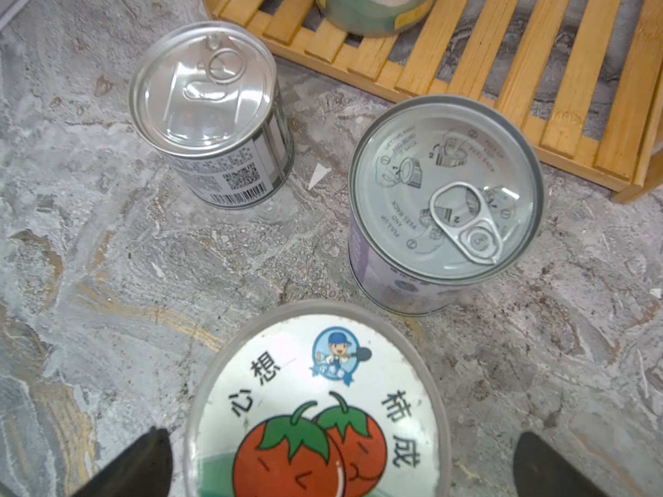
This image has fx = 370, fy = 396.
From the fingertips, the distance to the purple-labelled tin at 447,183 comes to 0.097 m.
